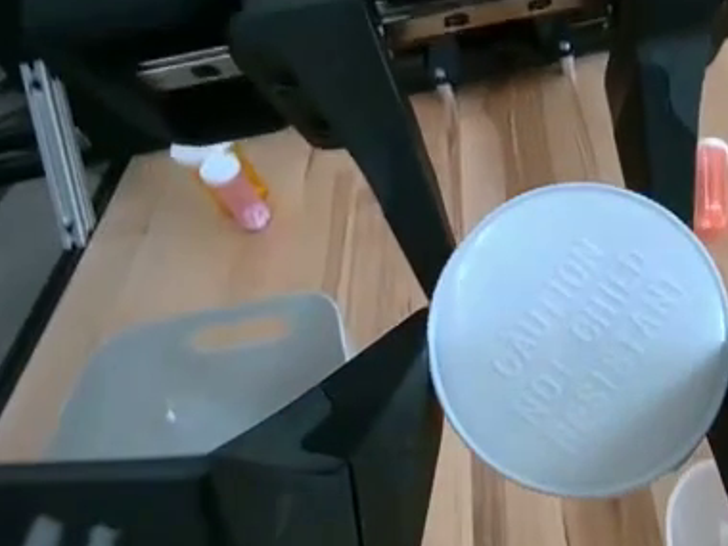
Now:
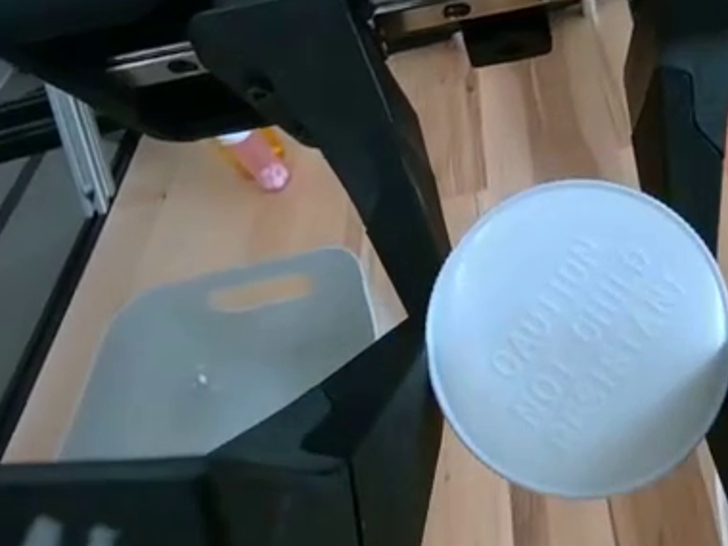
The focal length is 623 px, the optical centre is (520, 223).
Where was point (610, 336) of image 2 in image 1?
moved
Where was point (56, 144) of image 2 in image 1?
[33, 175]
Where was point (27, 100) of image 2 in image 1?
[6, 130]
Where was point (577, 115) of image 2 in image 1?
[552, 171]
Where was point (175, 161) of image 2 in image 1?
[157, 197]
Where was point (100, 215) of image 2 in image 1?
[78, 248]
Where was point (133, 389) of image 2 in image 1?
[104, 427]
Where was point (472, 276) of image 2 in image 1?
moved
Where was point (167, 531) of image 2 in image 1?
on the gripper
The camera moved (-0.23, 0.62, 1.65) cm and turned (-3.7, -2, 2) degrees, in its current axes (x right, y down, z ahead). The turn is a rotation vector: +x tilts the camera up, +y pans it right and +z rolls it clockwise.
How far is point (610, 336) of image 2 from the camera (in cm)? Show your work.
Same point in image 1: it moved, so can't triangulate
Estimated depth ≈ 8.7 cm
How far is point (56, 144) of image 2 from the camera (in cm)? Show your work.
Same point in image 1: (33, 175)
Lens distortion: too large to triangulate
Estimated depth ≈ 57.4 cm
